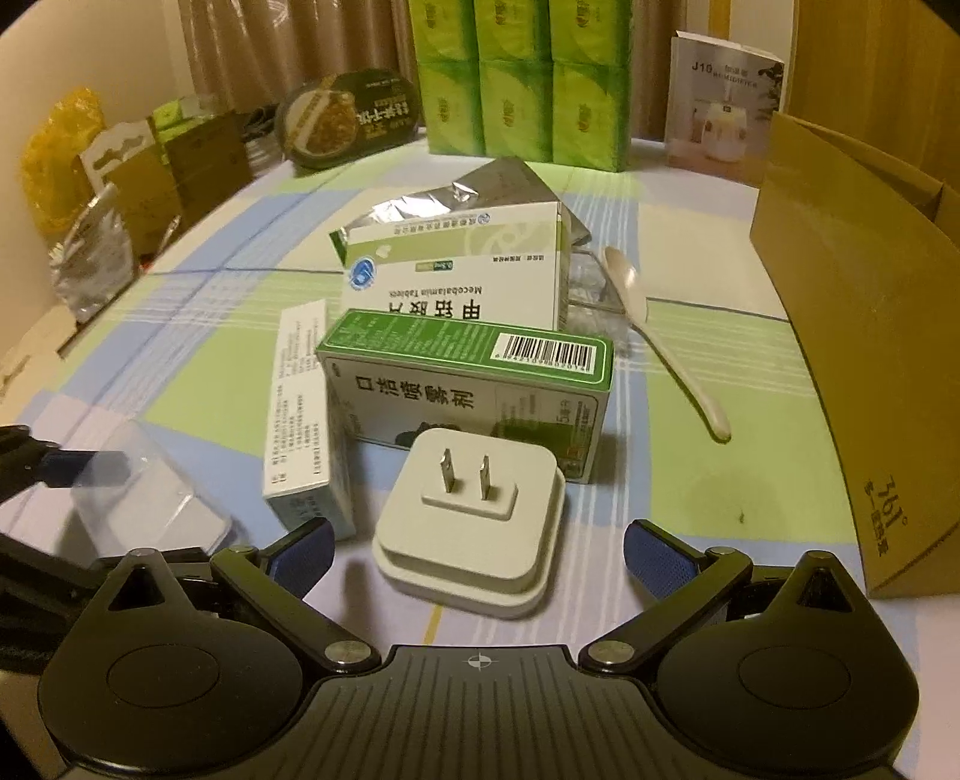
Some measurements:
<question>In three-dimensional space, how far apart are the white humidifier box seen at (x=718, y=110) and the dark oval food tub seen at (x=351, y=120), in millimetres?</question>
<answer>roughly 463 millimetres</answer>
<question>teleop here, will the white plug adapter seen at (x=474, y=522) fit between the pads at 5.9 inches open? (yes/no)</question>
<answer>yes</answer>
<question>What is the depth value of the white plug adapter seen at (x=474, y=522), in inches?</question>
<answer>roughly 5.8 inches</answer>
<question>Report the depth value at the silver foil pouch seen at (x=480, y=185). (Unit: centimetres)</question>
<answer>roughly 26.6 centimetres</answer>
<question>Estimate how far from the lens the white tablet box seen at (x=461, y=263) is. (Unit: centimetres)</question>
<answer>roughly 20.3 centimetres</answer>
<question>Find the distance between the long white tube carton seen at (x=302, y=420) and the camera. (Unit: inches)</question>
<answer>roughly 6.5 inches</answer>
